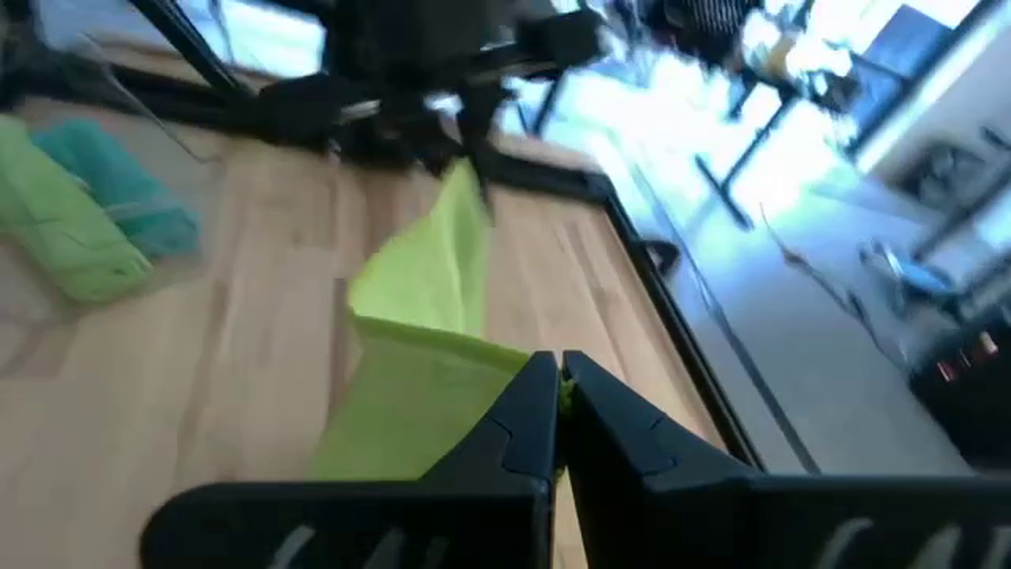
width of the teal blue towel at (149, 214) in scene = 2 inches.
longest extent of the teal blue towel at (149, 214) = 6 inches.
